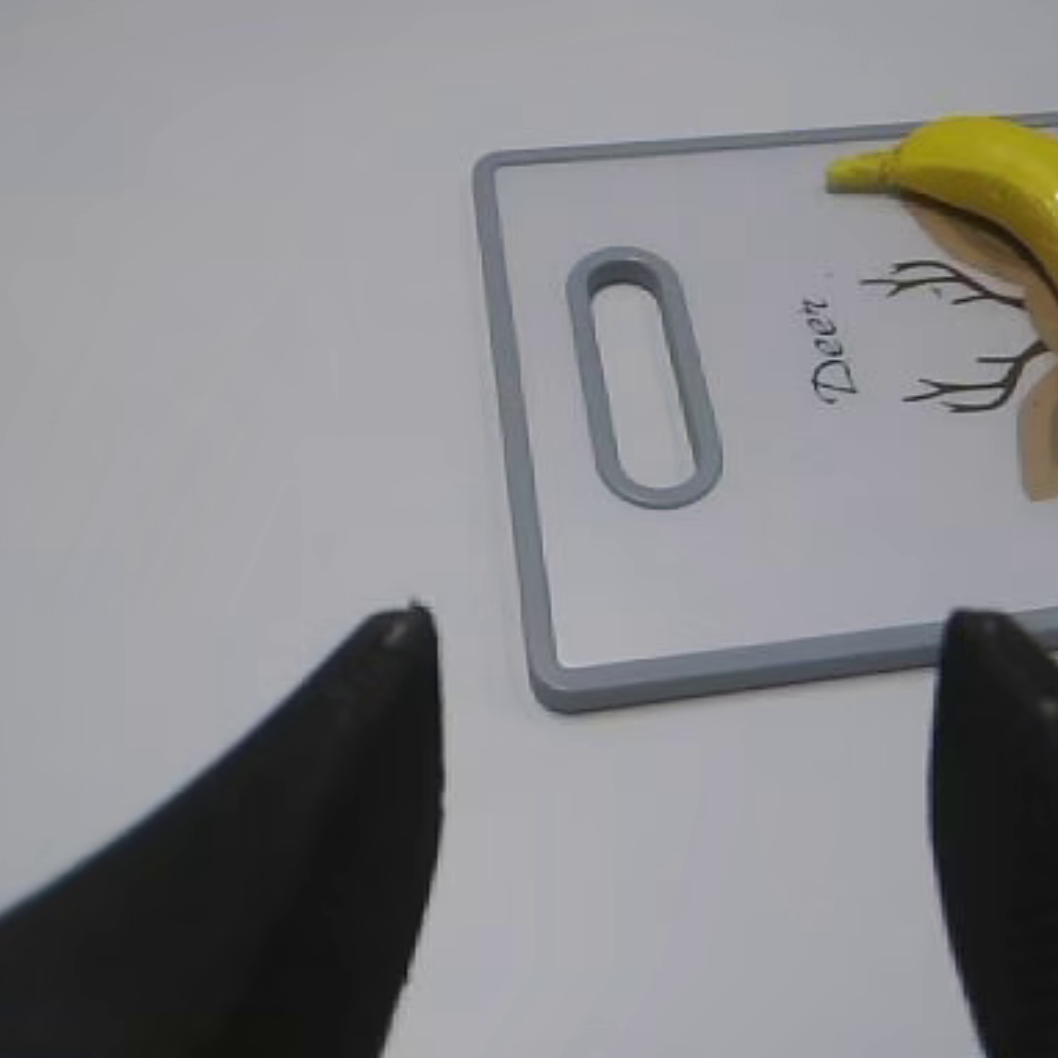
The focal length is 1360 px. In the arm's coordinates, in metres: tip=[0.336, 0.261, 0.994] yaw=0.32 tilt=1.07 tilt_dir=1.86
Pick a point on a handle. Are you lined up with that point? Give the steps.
Handle: pixel (616, 267)
Going straight down, the gripper lands: below the picture
Gap right in the picture ≈ -0.006 m
Gap up in the picture ≈ 0.279 m
Picture right, in the arm's axes = (cos(yaw), sin(yaw)) = (cos(0.32), sin(0.32)) = (0.949, 0.315)
Picture up, in the arm's axes = (-sin(yaw), cos(yaw)) = (-0.315, 0.949)
Move = gap right · picture right + gap up · picture up = -0.006 · (0.949, 0.315) + 0.279 · (-0.315, 0.949) = (-0.094, 0.263) m
Target = tip + move = (0.336, 0.261) + (-0.094, 0.263) = (0.242, 0.524) m
Length of the move = √((-0.094)² + 0.263²) = 0.279 m
Lined up (within 0.02 m)? 0.279 ≥ 0.02, so no
